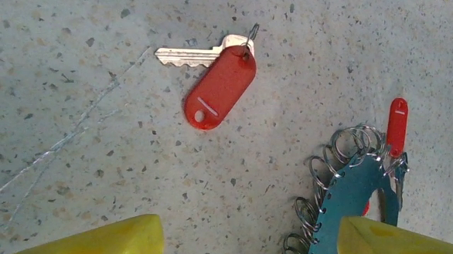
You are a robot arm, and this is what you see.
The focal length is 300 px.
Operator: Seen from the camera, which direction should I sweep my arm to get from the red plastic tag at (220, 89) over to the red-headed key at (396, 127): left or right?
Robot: Right.
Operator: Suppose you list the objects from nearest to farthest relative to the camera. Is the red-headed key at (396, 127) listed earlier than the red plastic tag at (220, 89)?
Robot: No.
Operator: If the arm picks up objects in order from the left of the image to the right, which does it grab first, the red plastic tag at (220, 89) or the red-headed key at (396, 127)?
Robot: The red plastic tag.
